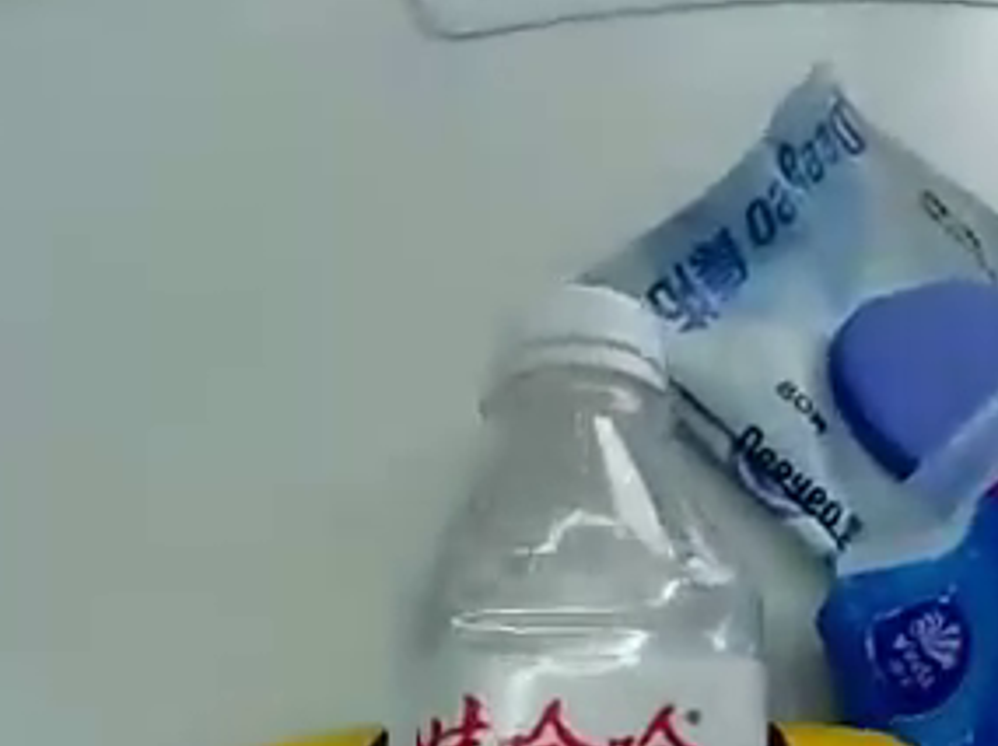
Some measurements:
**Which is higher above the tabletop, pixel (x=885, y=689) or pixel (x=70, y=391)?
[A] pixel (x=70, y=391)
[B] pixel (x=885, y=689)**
B

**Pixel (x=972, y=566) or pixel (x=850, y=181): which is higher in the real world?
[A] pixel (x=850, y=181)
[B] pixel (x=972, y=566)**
B

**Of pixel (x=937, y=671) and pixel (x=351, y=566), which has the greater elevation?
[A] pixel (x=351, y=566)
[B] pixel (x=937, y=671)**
B

